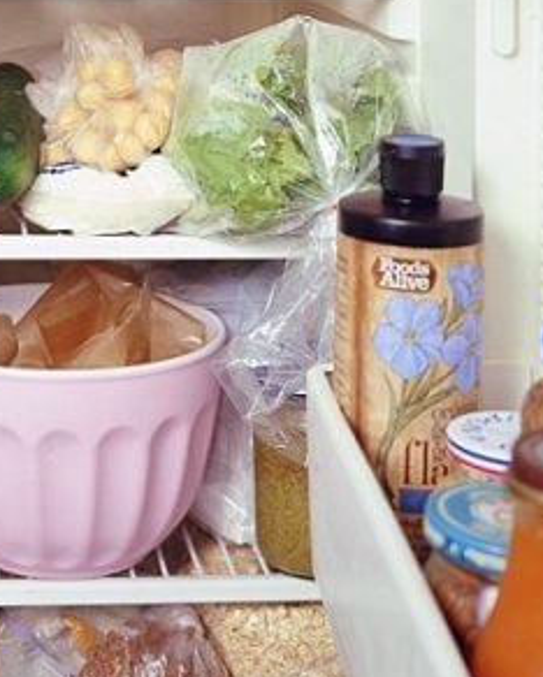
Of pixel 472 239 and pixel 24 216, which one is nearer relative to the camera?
pixel 472 239

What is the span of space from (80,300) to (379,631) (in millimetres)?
646

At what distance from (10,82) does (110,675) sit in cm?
46

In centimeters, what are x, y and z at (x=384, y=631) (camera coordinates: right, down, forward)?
(5, 13, 85)

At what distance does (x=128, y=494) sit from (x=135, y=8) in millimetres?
548

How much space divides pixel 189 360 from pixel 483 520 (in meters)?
0.60

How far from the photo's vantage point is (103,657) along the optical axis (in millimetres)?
1455

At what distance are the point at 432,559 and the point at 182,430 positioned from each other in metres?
0.56

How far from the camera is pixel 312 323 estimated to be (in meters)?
1.40

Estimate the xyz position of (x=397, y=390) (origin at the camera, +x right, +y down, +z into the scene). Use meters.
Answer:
(0.07, 0.03, 1.01)

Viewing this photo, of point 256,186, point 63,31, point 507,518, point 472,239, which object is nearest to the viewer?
point 507,518

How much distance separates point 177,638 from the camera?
1457 millimetres

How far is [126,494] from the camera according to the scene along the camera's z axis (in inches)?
54.9

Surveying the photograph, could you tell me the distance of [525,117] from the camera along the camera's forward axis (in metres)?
1.20

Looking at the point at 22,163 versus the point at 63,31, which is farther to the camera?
the point at 63,31

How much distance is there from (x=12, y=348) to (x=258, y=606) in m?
0.28

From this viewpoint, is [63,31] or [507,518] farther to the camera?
[63,31]

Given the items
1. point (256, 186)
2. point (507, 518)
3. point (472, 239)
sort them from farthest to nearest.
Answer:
1. point (256, 186)
2. point (472, 239)
3. point (507, 518)

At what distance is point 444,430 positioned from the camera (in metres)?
1.01

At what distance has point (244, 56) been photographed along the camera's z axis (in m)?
1.37

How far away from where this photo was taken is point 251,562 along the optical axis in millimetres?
1504

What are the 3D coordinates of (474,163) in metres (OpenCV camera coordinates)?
(0.13, -0.11, 1.25)

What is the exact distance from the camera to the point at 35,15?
1.74 metres
